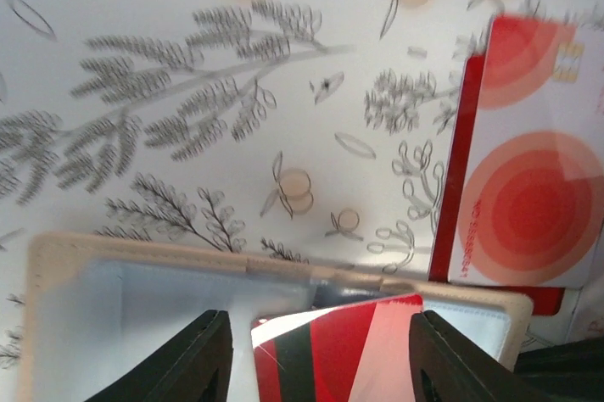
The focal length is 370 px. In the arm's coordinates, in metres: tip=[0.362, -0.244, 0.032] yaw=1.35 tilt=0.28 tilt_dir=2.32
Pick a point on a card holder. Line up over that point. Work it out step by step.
Card holder: at (120, 291)
Spot straight below the gripper: (310, 290)
Offset right in the picture ≈ -0.058 m
Offset up in the picture ≈ 0.004 m
Picture right, in the arm's axes = (cos(yaw), sin(yaw)) = (cos(1.35), sin(1.35)) = (0.219, 0.976)
Picture up, in the arm's axes = (-sin(yaw), cos(yaw)) = (-0.976, 0.219)
Move = offset right × picture right + offset up × picture up = -0.058 × (0.219, 0.976) + 0.004 × (-0.976, 0.219) = (-0.017, -0.056) m
New position = tip + move = (0.362, -0.244) + (-0.017, -0.056) = (0.345, -0.300) m
Length of the move = √((-0.017)² + (-0.056)²) = 0.059 m
Already lined up (within 0.02 m)? 0.059 ≥ 0.02, so no
